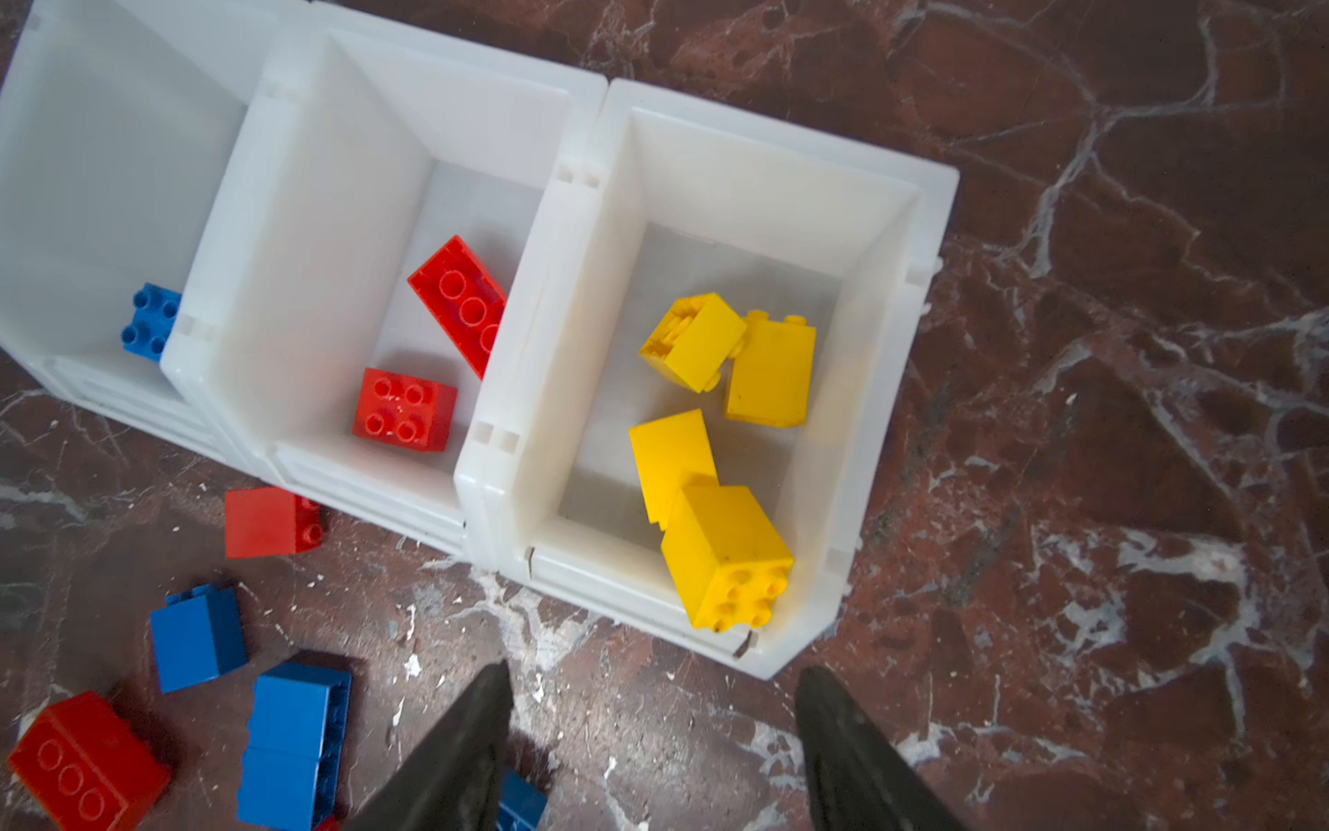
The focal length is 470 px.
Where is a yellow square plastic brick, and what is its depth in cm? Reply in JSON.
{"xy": [727, 555], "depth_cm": 16.1}
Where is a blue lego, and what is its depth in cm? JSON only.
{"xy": [196, 627], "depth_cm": 23.3}
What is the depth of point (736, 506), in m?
0.184
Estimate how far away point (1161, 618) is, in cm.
20.6
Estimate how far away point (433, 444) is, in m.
0.228
